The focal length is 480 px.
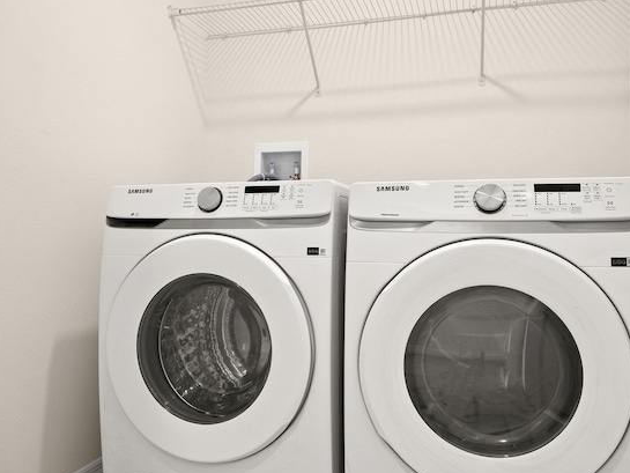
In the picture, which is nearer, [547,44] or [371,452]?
[371,452]

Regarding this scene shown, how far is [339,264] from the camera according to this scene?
1193 millimetres

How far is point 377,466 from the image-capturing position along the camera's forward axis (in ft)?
3.52

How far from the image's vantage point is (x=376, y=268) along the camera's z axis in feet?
3.60

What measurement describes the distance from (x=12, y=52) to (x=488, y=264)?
4.14 feet

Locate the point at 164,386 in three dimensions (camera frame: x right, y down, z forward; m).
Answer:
(-0.38, 0.38, 1.23)

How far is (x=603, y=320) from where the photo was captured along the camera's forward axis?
950mm

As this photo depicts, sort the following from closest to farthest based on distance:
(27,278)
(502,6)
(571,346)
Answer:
(571,346) → (27,278) → (502,6)

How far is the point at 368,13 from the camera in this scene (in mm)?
1976

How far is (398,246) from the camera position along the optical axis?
1.09 m

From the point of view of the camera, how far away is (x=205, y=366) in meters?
1.26

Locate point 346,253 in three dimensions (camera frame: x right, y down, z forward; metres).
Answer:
(0.08, 0.04, 1.20)

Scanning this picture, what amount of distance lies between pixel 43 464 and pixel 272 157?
3.54 ft

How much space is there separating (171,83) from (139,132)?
1.10 ft

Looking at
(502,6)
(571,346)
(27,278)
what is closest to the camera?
(571,346)

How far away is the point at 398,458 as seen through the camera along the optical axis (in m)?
1.06

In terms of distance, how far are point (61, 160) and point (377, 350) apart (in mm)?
1015

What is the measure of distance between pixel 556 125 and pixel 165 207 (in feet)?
4.65

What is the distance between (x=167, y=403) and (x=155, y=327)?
7.4 inches

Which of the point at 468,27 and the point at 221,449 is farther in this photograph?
the point at 468,27

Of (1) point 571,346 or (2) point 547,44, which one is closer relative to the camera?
(1) point 571,346

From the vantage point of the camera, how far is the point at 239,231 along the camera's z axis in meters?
1.17

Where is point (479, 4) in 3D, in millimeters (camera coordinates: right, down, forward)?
(641, -906, 1857)
